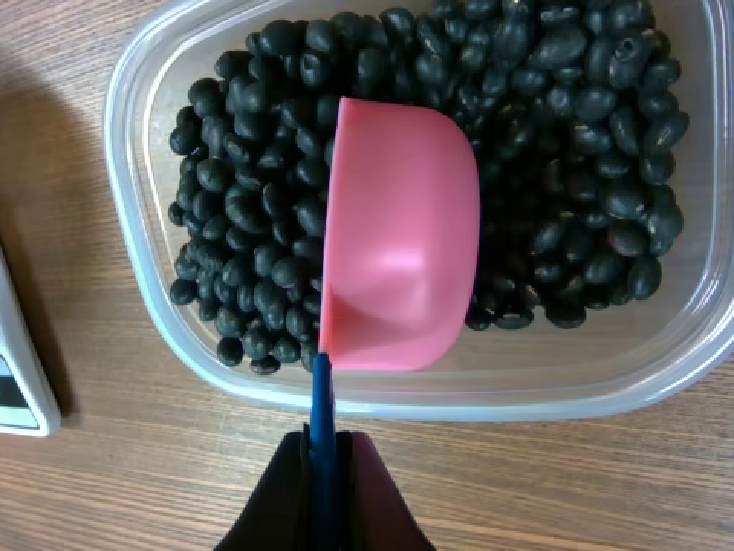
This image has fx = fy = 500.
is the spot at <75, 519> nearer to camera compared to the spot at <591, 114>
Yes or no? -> No.
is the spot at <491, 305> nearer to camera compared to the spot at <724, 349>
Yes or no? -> No.
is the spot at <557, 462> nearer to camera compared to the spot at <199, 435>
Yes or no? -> Yes.
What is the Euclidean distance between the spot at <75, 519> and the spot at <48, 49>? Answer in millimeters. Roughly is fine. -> 311 mm.
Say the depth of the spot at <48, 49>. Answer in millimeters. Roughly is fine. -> 229 mm.
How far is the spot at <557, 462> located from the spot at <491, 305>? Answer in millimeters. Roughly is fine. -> 94 mm.
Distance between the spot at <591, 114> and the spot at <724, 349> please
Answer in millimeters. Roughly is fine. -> 61 mm.
